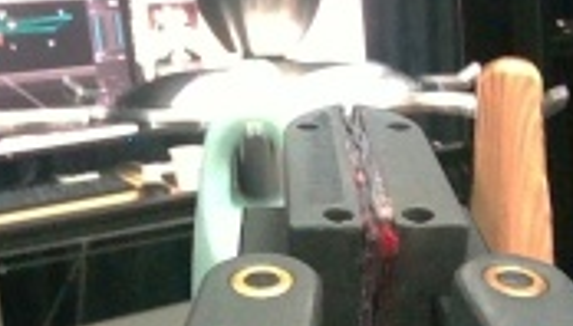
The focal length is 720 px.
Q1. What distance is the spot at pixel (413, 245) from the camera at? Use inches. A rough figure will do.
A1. 3

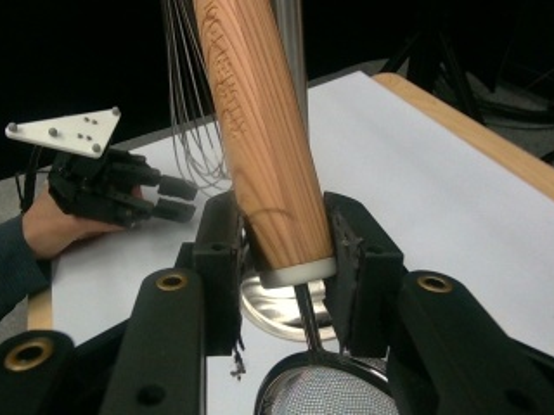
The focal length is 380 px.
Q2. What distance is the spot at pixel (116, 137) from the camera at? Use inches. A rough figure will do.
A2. 53

